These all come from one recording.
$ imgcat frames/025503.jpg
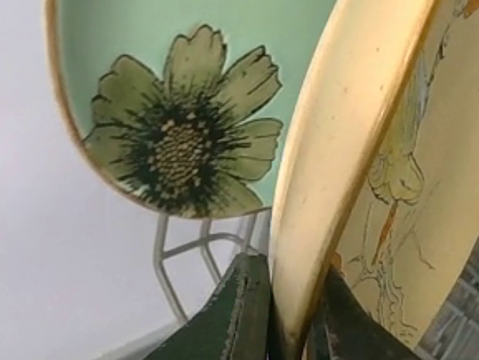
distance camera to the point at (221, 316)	105mm
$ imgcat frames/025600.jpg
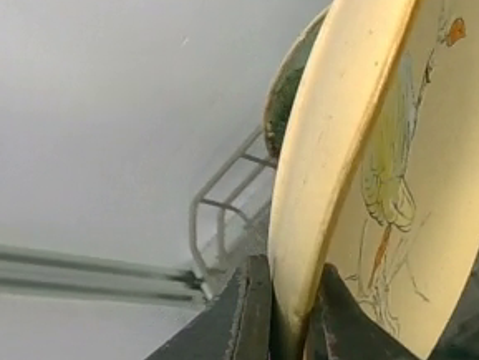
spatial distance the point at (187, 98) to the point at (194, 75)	24mm
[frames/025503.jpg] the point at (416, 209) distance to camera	202mm
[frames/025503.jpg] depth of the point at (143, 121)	238mm
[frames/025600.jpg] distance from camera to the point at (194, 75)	526mm
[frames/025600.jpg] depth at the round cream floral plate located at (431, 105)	206mm
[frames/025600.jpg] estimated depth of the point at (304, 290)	113mm
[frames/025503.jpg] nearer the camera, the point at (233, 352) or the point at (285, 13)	the point at (233, 352)
